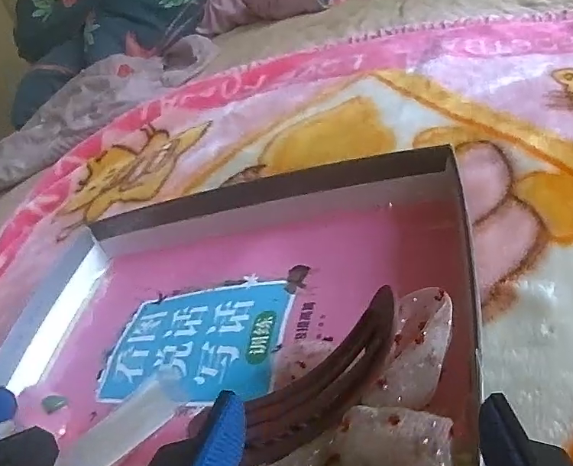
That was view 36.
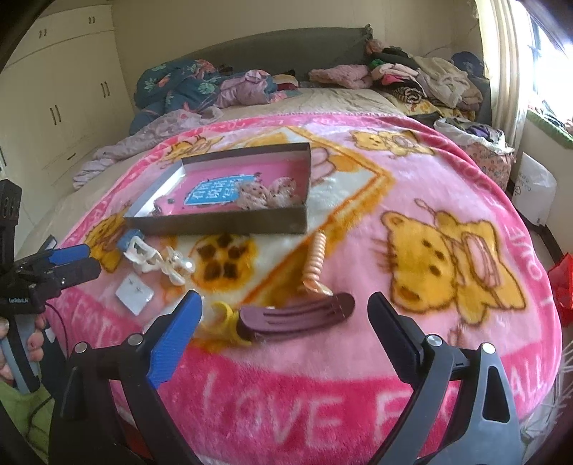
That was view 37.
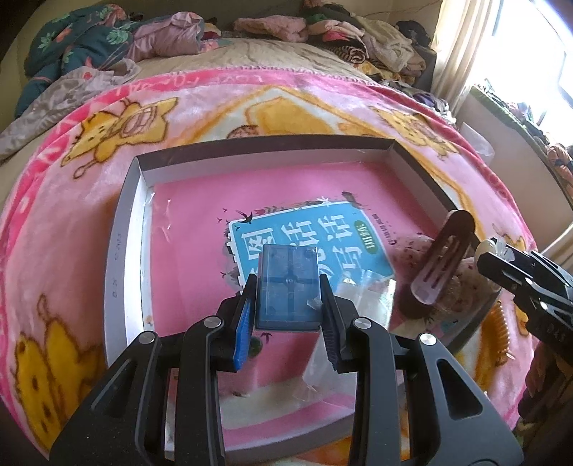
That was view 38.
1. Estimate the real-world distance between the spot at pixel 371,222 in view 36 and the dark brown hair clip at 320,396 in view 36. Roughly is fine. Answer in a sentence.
The spot at pixel 371,222 in view 36 and the dark brown hair clip at 320,396 in view 36 sit about 15 centimetres from each other.
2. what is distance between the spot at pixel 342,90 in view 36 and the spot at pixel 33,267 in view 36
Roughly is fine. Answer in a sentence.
The distance separating the spot at pixel 342,90 in view 36 and the spot at pixel 33,267 in view 36 is roughly 39 centimetres.
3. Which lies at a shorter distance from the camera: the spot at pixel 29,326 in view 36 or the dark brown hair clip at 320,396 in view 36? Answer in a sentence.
For the spot at pixel 29,326 in view 36 versus the dark brown hair clip at 320,396 in view 36, closer to the camera is the dark brown hair clip at 320,396 in view 36.
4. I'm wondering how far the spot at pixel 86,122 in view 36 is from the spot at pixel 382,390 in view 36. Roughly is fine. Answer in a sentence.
A straight line from the spot at pixel 382,390 in view 36 to the spot at pixel 86,122 in view 36 would be 87 centimetres long.
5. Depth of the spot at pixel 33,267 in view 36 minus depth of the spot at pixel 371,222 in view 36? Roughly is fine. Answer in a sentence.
The depth gap between the spot at pixel 371,222 in view 36 and the farther spot at pixel 33,267 in view 36 is 16 centimetres.
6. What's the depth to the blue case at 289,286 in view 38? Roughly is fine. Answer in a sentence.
Seen from the camera, the blue case at 289,286 in view 38 lies at a depth of 10 centimetres.
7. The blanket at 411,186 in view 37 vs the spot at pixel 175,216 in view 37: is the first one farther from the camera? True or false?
True.
